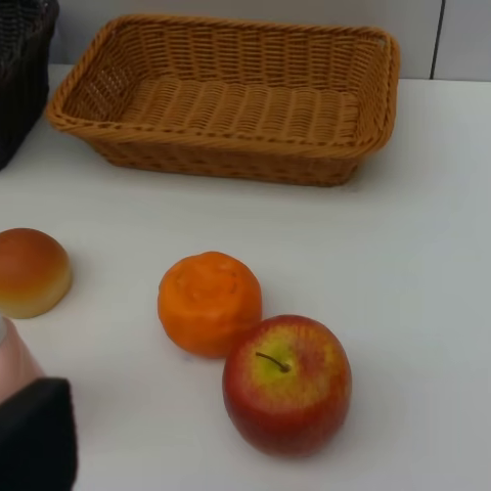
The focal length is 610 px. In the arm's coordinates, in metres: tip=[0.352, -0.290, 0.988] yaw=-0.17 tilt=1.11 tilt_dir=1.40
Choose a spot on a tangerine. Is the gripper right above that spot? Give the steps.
Tangerine: at (209, 302)
Spot straight below the gripper: below the image
Error right in the image ≈ -0.057 m
Error up in the image ≈ 0.183 m
Image right, in the arm's axes = (cos(yaw), sin(yaw)) = (cos(-0.17), sin(-0.17)) = (0.986, -0.169)
Image up, in the arm's axes = (-sin(yaw), cos(yaw)) = (0.169, 0.986)
Move = error right × image right + error up × image up = -0.057 × (0.986, -0.169) + 0.183 × (0.169, 0.986) = (-0.025, 0.190) m
Goal = tip + move = (0.352, -0.290) + (-0.025, 0.190) = (0.327, -0.100) m
Distance to move = √((-0.025)² + 0.190²) = 0.192 m
Lined up (within 0.02 m)? 0.192 ≥ 0.02, so no
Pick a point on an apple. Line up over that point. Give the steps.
Apple: at (286, 384)
Spot straight below the gripper: below the image
Error right in the image ≈ -0.006 m
Error up in the image ≈ 0.115 m
Image right, in the arm's axes = (cos(yaw), sin(yaw)) = (cos(-0.17), sin(-0.17)) = (0.986, -0.169)
Image up, in the arm's axes = (-sin(yaw), cos(yaw)) = (0.169, 0.986)
Move = error right × image right + error up × image up = -0.006 × (0.986, -0.169) + 0.115 × (0.169, 0.986) = (0.014, 0.114) m
Goal = tip + move = (0.352, -0.290) + (0.014, 0.114) = (0.366, -0.176) m
Distance to move = √(0.014² + 0.114²) = 0.115 m
Lined up to begin with (within 0.02 m)? 0.115 ≥ 0.02, so no
